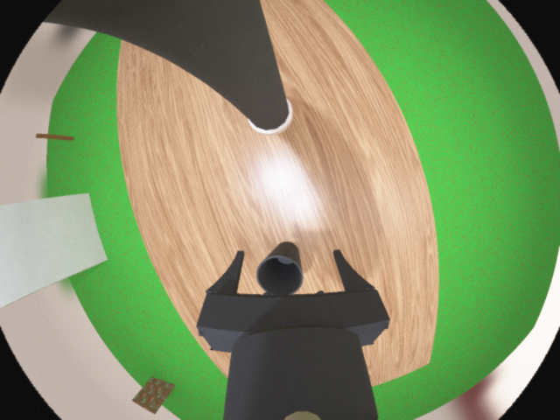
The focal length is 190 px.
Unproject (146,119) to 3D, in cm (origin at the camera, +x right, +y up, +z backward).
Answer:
(-37.5, 25.5, -39.3)

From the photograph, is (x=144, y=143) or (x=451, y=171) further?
(x=451, y=171)

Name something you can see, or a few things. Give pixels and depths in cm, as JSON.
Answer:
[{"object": "cup", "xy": [281, 270], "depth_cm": 35.5}]

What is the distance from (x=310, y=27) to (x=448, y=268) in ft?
5.020

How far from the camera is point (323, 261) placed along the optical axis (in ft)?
1.229

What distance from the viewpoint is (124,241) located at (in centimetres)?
126.2

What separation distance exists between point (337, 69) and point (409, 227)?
0.375m

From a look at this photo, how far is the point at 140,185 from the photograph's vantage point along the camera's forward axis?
1.379 ft

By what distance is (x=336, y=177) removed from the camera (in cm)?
34.9

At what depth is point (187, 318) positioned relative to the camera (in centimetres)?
45.9

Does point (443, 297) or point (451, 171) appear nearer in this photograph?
point (451, 171)

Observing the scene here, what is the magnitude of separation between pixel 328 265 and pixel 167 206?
0.404 meters

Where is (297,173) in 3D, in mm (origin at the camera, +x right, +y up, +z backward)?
(33, 70, -359)

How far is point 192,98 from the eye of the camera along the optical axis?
368mm

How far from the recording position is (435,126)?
2.665 ft

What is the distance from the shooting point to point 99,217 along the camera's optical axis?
1.304 m

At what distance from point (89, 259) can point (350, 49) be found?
2.371 metres
